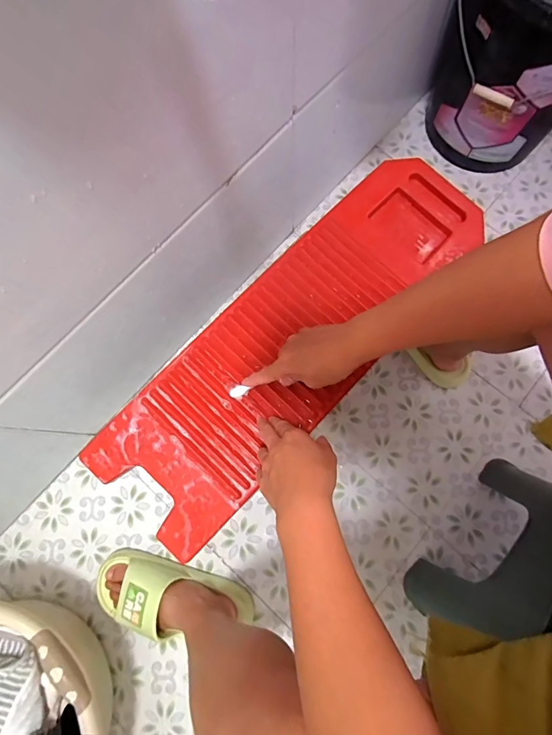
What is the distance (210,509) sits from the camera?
1.559 feet

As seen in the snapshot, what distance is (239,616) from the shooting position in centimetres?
63.7

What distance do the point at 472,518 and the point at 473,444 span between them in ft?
0.45

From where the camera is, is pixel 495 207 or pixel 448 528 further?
pixel 495 207

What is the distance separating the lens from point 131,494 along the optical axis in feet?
2.41

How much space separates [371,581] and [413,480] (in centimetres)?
19.9

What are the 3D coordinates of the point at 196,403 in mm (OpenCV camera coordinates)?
(-103, 47, 484)

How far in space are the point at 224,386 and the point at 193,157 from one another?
0.924 ft

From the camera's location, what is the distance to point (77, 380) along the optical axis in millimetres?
726

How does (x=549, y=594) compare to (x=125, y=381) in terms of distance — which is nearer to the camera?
(x=549, y=594)

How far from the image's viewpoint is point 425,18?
0.73m

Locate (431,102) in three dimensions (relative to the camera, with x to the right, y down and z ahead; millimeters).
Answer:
(396, -677, 916)

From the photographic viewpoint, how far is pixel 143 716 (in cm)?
65.6

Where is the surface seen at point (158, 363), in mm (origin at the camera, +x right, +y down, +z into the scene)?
(-255, -9, 808)

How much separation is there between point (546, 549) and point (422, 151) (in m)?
0.88

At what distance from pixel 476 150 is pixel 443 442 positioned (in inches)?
25.63

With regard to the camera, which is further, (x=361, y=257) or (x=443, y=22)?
(x=443, y=22)

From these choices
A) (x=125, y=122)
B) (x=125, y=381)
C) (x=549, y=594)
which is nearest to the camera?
(x=125, y=122)

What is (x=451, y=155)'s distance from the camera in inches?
34.38

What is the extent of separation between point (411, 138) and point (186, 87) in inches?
29.35

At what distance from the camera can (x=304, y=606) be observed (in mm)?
266

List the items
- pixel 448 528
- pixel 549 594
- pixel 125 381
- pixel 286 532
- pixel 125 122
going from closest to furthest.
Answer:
pixel 286 532
pixel 125 122
pixel 549 594
pixel 448 528
pixel 125 381

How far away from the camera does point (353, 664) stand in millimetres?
236
